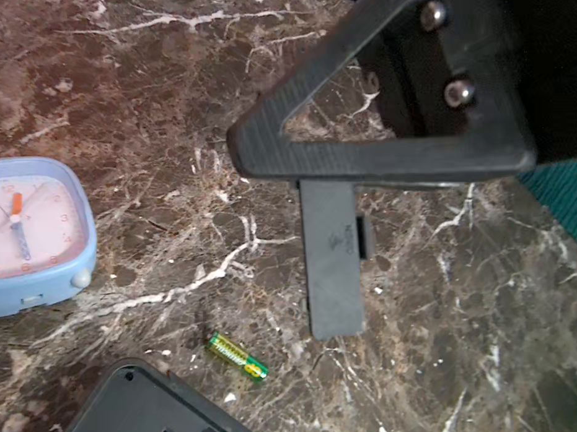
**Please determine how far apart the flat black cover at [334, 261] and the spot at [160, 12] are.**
41.4 cm

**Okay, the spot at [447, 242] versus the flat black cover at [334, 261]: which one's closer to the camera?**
The flat black cover at [334, 261]

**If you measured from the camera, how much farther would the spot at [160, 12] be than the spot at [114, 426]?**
23.1 cm

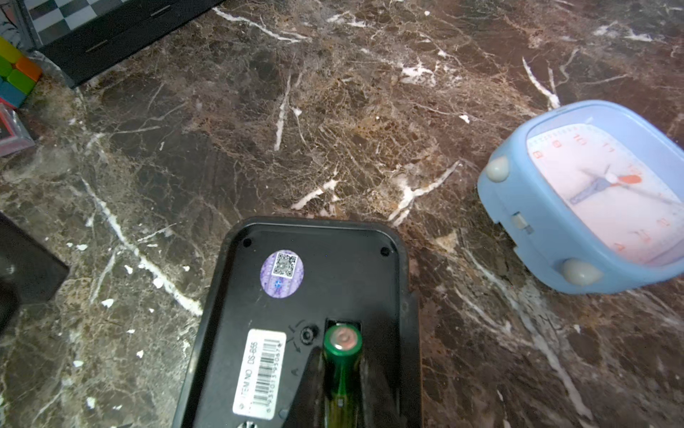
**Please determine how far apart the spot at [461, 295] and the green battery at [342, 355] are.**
10.0 cm

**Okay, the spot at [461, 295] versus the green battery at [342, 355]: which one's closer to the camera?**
The green battery at [342, 355]

